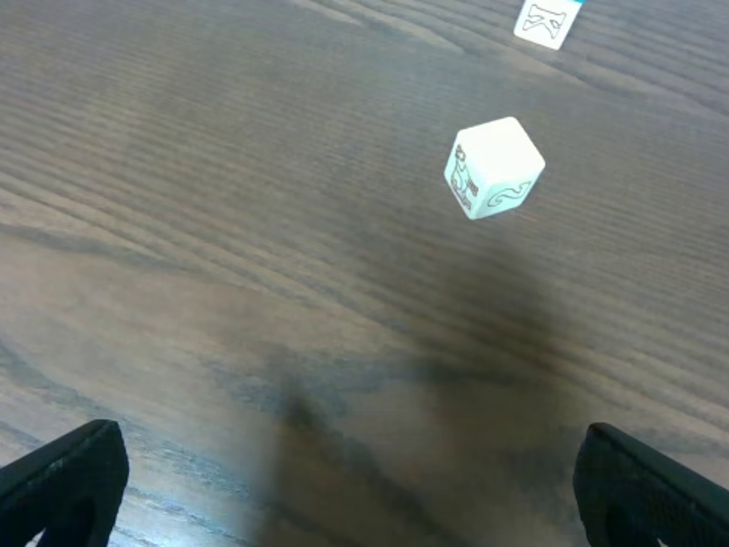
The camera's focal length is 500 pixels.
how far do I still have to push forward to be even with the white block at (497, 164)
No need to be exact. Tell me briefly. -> Looks like 136 mm.
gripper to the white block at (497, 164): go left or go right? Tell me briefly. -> Looks like right.
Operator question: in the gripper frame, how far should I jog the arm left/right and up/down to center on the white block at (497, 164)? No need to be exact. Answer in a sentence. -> Go 64 mm to the right and 22 mm up.
